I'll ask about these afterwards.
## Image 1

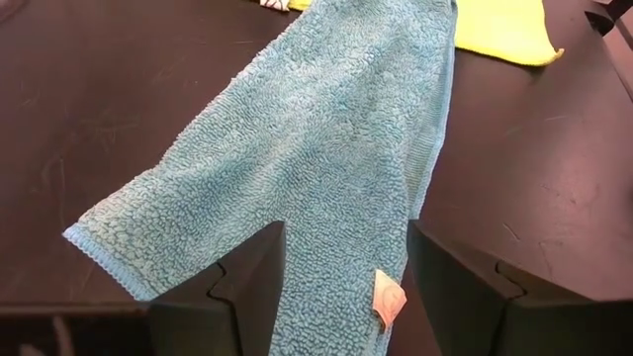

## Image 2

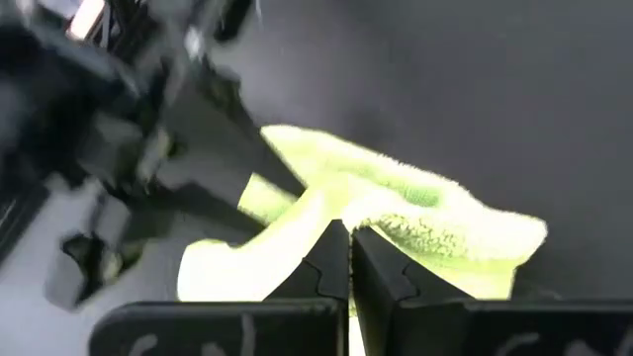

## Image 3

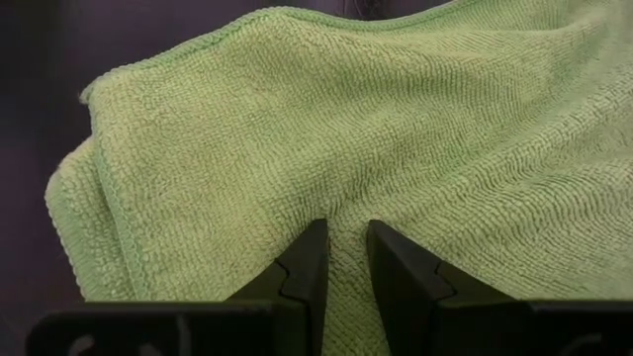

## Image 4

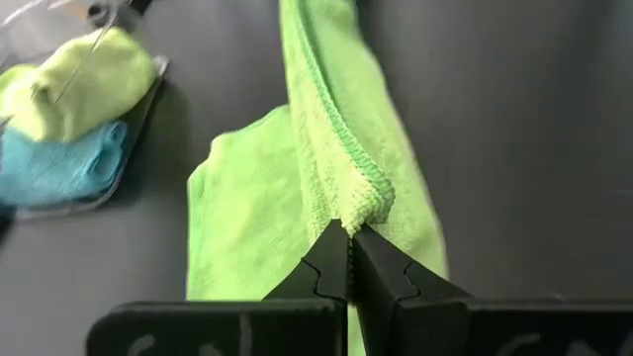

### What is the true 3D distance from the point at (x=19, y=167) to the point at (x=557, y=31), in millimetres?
520 millimeters

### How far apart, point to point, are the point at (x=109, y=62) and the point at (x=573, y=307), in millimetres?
429 millimeters

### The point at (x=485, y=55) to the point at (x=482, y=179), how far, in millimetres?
124 millimeters

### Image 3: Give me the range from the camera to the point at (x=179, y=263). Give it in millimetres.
96 millimeters

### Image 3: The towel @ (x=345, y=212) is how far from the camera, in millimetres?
108 millimeters

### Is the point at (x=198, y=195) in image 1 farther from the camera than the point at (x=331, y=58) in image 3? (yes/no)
Yes

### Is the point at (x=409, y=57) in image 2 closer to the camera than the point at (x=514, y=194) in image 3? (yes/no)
No

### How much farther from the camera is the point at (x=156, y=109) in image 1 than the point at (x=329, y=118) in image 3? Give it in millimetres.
73 millimeters

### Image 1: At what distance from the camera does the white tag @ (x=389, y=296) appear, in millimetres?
145 millimeters

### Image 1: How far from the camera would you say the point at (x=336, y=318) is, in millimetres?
137 millimeters

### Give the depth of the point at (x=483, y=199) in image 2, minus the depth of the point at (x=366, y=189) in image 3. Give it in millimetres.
62 millimeters

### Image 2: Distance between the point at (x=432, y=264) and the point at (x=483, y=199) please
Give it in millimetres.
52 millimeters

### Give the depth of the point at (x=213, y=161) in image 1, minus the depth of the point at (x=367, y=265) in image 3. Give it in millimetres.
57 millimeters

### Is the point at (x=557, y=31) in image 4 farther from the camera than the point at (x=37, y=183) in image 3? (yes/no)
Yes

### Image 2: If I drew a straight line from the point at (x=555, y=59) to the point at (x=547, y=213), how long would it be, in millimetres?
82 millimeters

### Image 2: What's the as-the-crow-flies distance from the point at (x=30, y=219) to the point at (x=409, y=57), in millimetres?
502 millimeters

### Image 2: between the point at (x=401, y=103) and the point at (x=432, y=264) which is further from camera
The point at (x=401, y=103)

